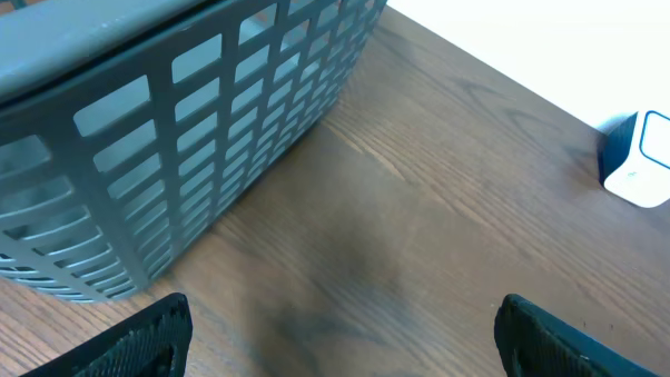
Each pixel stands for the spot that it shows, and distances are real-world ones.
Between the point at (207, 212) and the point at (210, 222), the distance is 3.1 cm.
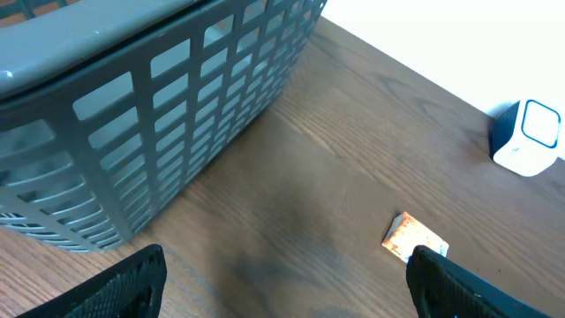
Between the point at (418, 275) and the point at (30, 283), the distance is 33.2 cm.
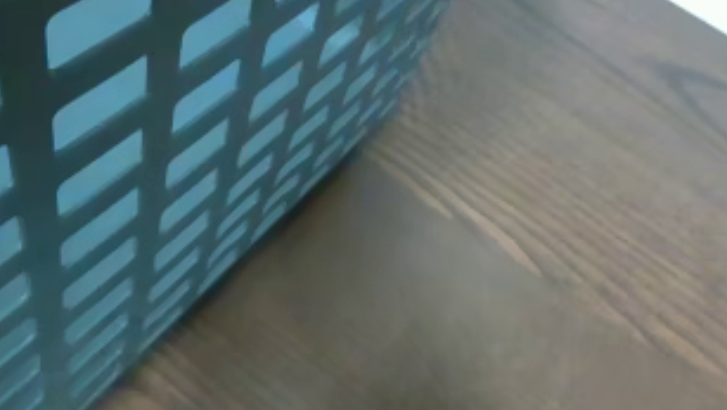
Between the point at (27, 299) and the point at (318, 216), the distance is 23.5 cm.
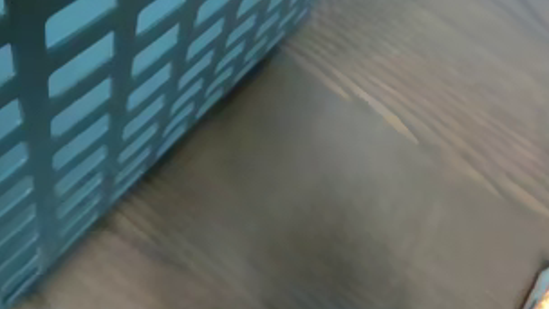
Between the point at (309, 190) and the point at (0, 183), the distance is 22.9 cm.
